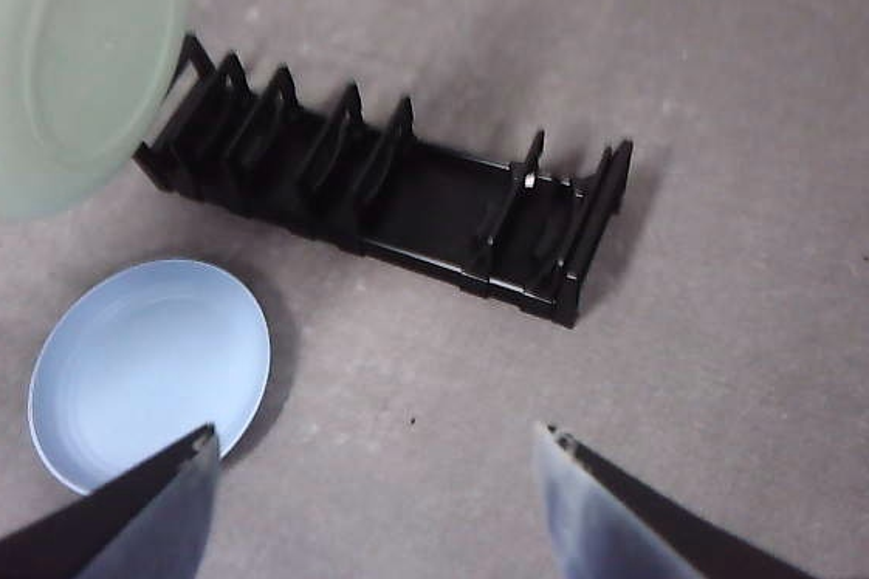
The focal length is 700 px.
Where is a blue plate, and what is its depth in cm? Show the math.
Pixel: (158, 355)
Endpoints: (30, 402), (268, 336)
Size in pixels = √((268 - 30)² + (402 - 336)²) = 247 px
Physical size ≈ 19.5 cm
Distance from the camera = focal length · physical size / size in pixels = 700 · 19.5 / 247 = 55.3 cm
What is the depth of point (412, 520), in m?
0.48
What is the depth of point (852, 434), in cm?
45.6
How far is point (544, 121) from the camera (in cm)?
60.6
